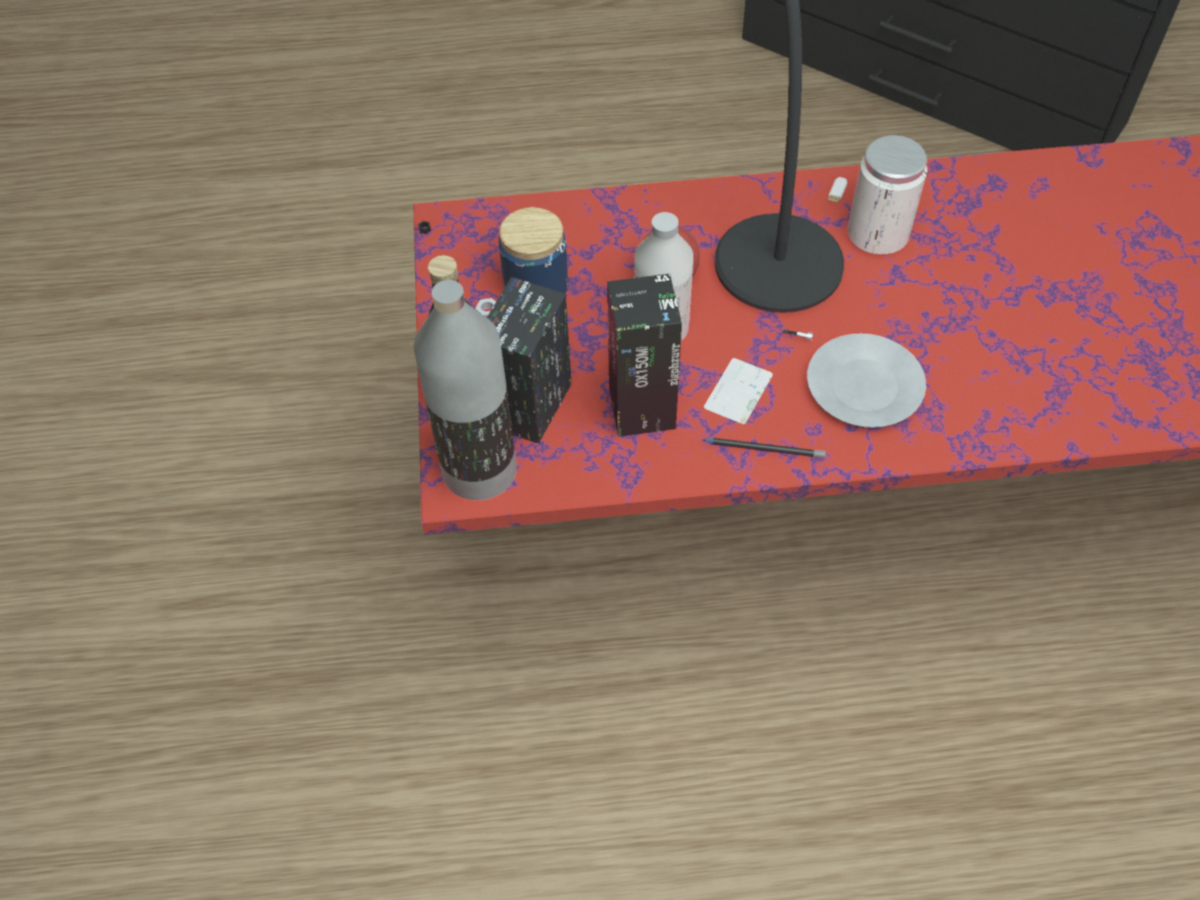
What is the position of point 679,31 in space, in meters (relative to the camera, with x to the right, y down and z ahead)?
(0.186, -0.978, 2.876)

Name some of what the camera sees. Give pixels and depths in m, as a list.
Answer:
- jar (534, 249): 1.494 m
- plug (837, 190): 1.680 m

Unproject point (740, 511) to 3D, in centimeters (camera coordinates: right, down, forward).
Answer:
(24.4, 10.7, 213.7)

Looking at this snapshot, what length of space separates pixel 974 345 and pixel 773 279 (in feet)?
0.865

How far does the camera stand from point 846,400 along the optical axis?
1486 millimetres

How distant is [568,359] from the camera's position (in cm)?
146.4

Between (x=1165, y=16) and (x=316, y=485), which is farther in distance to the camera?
(x=1165, y=16)

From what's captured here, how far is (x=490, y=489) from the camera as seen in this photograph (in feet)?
4.615

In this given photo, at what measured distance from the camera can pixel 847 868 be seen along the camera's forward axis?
179.3 centimetres

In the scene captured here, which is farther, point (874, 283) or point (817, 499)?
point (817, 499)

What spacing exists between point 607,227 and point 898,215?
15.03 inches

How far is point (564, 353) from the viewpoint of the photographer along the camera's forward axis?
4.728 ft

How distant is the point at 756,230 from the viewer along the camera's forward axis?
1.628 metres

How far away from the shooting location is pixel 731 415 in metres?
1.481

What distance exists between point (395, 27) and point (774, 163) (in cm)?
97.9

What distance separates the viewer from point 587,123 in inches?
106.44

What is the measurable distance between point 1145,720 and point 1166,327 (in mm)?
693

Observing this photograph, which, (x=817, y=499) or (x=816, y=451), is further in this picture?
(x=817, y=499)
